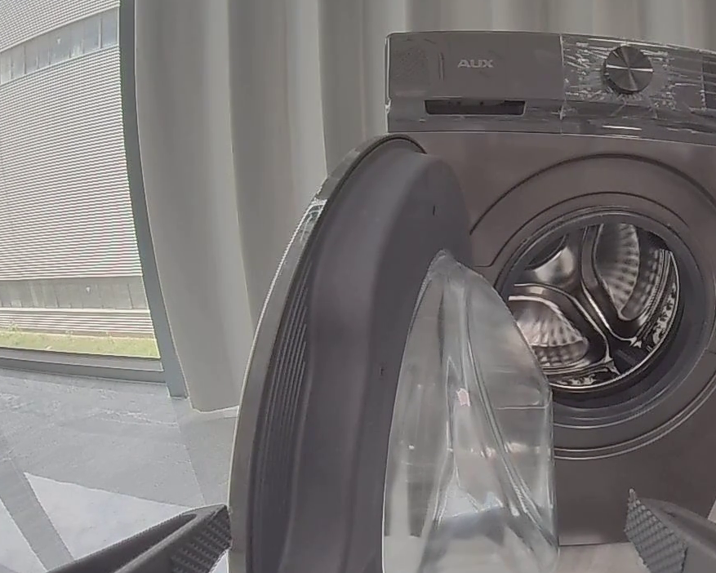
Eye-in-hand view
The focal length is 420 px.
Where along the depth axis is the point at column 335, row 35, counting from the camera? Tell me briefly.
Depth: 0.82 m.

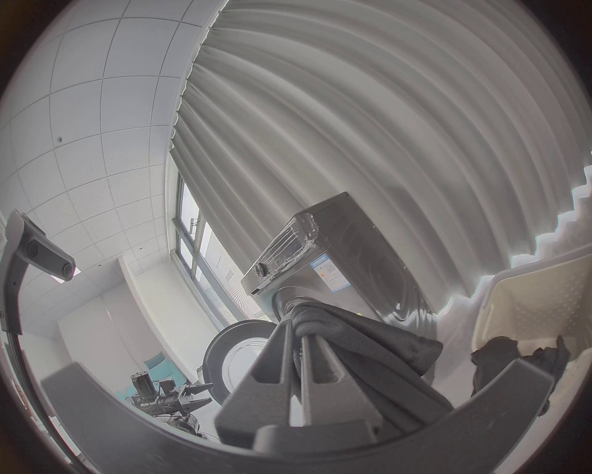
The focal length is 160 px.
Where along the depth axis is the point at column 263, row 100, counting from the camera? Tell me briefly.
Depth: 0.77 m.

